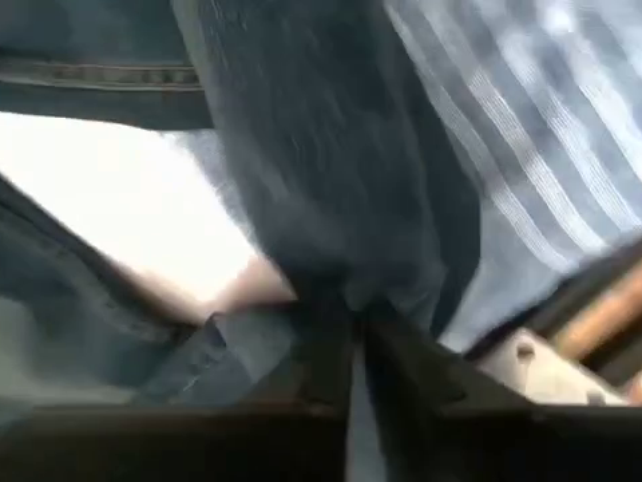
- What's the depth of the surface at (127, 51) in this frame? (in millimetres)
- approximately 205 millimetres
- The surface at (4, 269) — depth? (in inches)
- approximately 10.9 inches
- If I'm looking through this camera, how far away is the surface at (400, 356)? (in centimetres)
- approximately 8.5 centimetres
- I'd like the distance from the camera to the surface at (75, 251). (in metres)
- approximately 0.280 metres
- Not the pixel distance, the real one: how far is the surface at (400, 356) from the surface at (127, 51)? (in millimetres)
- approximately 198 millimetres
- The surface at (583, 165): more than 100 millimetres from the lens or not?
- yes
